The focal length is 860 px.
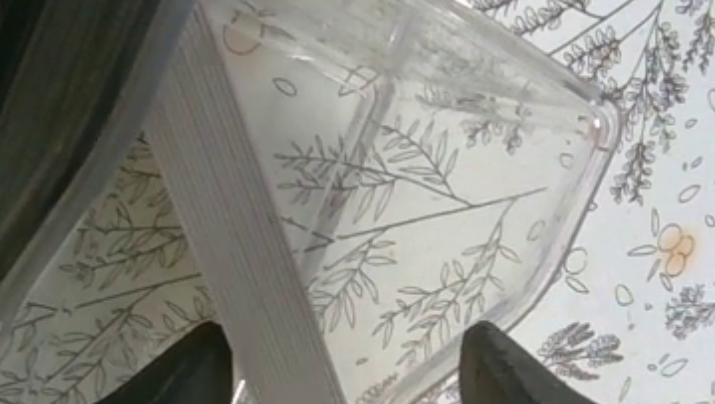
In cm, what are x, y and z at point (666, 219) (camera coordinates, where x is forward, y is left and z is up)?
(25.4, -9.1, -0.5)

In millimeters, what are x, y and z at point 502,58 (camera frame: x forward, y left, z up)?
(207, -35, 34)

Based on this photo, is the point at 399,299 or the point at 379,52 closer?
the point at 379,52

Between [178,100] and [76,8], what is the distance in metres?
0.03

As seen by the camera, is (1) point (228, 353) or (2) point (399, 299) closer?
(1) point (228, 353)

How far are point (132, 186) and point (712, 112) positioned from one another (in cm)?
17.0

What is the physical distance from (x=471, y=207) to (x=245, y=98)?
67 mm

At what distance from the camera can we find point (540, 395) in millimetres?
104

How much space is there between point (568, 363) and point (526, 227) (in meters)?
0.05

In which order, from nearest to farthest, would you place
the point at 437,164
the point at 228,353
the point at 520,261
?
1. the point at 228,353
2. the point at 437,164
3. the point at 520,261

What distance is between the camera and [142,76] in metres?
0.11

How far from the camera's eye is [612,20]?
0.740ft

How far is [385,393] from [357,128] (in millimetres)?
69

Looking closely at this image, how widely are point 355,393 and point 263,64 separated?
0.09 m

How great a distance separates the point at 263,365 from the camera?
0.14 meters

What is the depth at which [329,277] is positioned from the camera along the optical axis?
0.660ft

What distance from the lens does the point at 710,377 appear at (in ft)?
0.92

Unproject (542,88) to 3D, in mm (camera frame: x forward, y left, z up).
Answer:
(218, -46, 28)

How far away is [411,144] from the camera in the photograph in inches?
8.04

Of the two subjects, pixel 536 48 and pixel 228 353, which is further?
pixel 536 48

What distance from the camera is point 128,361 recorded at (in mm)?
181

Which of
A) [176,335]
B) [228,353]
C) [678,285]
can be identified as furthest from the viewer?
[678,285]

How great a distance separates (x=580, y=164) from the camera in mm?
232
